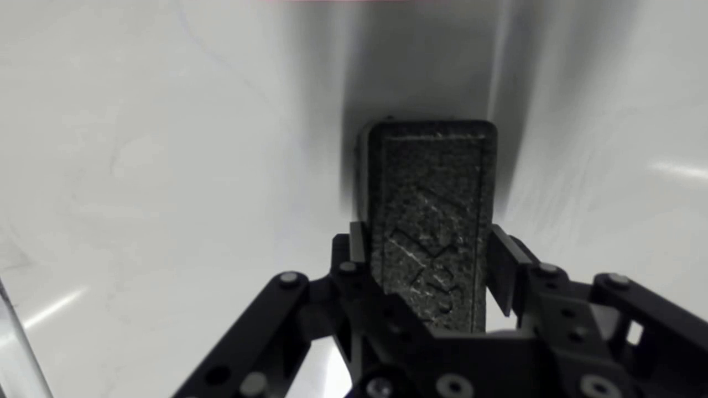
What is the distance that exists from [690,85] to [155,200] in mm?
244

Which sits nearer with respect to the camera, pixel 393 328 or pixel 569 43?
pixel 393 328

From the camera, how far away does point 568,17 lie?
0.516ft

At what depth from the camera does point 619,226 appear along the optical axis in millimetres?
177

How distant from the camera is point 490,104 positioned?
166mm

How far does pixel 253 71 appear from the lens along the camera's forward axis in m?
0.166

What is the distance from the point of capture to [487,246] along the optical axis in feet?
0.503

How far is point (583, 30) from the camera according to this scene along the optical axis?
0.519 feet

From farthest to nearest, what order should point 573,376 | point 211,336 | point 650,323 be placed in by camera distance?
point 211,336 → point 650,323 → point 573,376

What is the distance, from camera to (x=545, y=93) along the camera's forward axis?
165 mm

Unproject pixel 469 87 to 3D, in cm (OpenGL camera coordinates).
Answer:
(5.3, 4.8, -16.5)

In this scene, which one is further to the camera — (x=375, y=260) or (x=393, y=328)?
(x=375, y=260)

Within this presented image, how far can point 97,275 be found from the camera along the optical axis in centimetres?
19.0

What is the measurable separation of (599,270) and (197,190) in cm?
19.6

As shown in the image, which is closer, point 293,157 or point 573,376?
point 573,376

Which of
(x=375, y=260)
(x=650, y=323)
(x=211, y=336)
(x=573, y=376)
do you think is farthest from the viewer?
(x=211, y=336)

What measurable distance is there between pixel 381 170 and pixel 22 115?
0.543 feet

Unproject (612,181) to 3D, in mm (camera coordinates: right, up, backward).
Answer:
(120, 8, -172)

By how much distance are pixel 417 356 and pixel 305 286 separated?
0.146 ft

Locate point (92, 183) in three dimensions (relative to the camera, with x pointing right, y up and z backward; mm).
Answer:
(-121, 7, -179)

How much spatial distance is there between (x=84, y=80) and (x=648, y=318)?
0.226m

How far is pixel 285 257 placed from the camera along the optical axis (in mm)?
186

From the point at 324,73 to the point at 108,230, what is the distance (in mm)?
129
